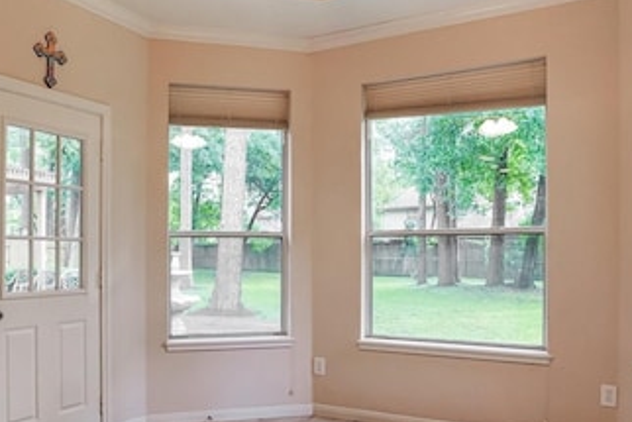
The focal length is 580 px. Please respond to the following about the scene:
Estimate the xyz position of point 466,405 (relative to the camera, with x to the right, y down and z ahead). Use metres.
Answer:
(0.95, 1.26, 3.77)

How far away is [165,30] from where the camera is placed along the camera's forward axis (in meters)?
3.96

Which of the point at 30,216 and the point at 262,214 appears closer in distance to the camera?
the point at 30,216

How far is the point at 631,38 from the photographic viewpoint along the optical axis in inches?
138

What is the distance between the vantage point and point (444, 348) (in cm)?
385

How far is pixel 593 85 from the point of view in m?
3.61

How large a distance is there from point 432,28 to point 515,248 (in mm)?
1505

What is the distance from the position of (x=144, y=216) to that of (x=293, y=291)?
1.17 metres

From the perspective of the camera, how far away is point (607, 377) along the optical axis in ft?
11.5

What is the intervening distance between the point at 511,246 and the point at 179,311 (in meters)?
2.22

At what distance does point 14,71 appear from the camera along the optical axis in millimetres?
2981

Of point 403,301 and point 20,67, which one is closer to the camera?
point 20,67

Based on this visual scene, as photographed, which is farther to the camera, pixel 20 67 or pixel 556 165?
pixel 556 165

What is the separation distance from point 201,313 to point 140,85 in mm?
1614

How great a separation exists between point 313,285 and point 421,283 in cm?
74

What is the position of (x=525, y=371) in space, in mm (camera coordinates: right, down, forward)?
(1259, 997, 3659)

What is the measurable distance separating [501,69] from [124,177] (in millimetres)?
2474

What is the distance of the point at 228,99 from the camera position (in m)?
4.11

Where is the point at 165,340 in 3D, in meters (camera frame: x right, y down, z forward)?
(-1.04, 0.89, 3.84)

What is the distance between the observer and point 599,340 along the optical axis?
3.52 metres

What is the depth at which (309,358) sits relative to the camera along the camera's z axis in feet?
13.5
